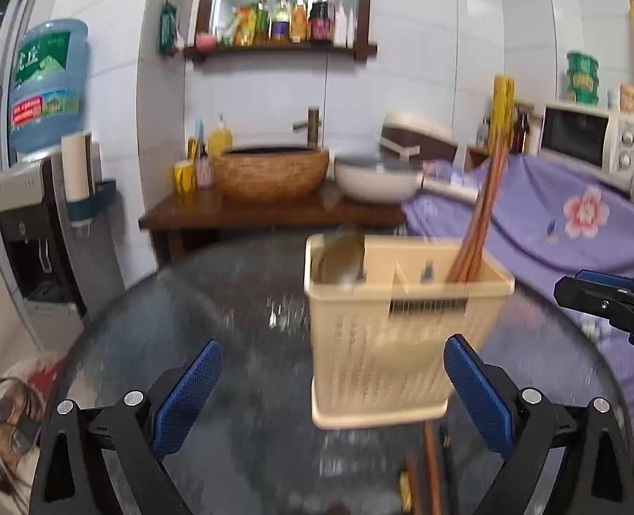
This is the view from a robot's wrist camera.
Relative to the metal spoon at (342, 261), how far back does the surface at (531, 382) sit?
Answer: 5.4 cm
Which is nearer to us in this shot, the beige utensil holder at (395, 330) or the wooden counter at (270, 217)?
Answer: the beige utensil holder
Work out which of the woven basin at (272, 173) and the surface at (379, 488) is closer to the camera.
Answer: the surface at (379, 488)
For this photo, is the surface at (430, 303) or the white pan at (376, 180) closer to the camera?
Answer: the surface at (430, 303)
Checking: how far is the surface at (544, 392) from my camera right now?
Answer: 22.8 cm
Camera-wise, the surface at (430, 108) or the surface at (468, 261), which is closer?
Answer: the surface at (468, 261)
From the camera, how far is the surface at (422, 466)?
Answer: 18.4 cm
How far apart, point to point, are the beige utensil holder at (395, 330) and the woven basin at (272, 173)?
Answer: 65.6 cm
